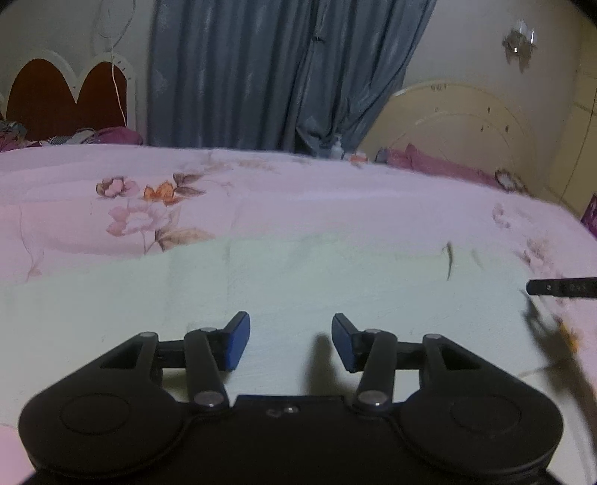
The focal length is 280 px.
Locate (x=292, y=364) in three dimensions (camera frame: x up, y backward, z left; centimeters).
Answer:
(-6.4, -15.1, 0.0)

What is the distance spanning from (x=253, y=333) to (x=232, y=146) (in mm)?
1373

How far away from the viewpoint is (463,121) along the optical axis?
4.576 feet

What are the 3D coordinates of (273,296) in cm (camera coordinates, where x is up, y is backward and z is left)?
(-3.0, -18.9, 1.4)

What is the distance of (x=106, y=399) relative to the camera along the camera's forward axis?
1.99 inches

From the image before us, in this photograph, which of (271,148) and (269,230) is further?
(271,148)

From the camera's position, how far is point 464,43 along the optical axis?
1083mm

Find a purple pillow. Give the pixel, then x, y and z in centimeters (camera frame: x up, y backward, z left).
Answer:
(437,164), at (53.9, -146.9, -87.9)

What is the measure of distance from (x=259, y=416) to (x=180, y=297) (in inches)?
5.32

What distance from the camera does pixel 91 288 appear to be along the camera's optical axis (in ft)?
0.53

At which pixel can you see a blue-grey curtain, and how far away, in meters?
(276, 71), 1.126 meters

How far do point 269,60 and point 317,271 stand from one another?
1.30 metres

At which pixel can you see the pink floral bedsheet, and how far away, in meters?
(261, 202), 0.282 meters

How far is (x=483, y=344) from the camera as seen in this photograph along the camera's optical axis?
7.20 inches

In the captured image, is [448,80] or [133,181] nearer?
[133,181]

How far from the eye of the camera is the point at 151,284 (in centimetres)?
17.8

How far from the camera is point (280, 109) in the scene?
1264 mm

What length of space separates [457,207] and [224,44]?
1252 mm

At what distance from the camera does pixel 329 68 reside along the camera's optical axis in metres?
1.17

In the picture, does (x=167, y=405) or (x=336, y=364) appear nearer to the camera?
(x=167, y=405)

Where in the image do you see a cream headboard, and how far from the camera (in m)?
[455,131], 1.436 m

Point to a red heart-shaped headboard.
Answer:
(63, 101)

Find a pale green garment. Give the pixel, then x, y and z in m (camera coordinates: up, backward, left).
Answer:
(299,284), at (-0.023, -0.203, -0.004)
